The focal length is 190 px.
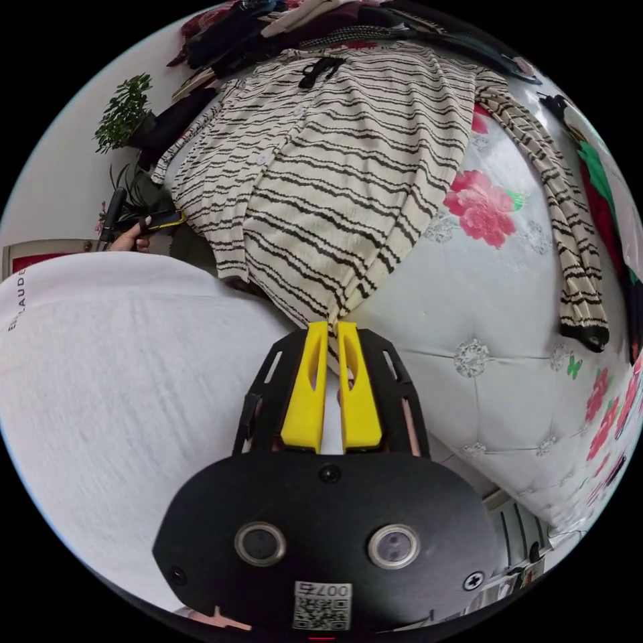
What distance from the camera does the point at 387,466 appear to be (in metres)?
0.044

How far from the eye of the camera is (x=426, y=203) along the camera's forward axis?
11.7cm

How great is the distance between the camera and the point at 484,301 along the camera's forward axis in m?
0.113

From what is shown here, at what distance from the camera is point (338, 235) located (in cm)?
14.2

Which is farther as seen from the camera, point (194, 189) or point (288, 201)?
point (194, 189)

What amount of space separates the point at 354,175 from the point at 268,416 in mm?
189

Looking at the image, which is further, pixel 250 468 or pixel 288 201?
pixel 288 201

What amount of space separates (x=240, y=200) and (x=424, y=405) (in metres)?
0.278

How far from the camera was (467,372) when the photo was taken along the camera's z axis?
12.2 cm

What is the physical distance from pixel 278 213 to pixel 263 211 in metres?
0.021

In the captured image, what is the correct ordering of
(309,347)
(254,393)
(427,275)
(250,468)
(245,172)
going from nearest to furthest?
(250,468) < (254,393) < (309,347) < (427,275) < (245,172)

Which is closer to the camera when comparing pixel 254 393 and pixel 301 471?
pixel 301 471

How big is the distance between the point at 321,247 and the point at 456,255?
111 mm

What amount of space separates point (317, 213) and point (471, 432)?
0.244m

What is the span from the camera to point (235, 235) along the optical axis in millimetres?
184

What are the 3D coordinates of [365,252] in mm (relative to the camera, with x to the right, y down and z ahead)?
(36, -59, 137)

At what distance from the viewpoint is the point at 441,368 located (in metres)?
0.131

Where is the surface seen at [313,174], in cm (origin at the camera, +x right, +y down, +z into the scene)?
(-0.6, -14.6, 14.4)

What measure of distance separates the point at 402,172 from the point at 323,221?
0.085 meters

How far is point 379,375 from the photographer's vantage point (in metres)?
0.079

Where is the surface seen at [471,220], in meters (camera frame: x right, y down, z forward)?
(0.124, -0.088, 0.108)

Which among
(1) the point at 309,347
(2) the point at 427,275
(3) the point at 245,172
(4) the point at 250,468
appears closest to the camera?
(4) the point at 250,468

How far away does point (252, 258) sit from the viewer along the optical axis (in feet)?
0.611
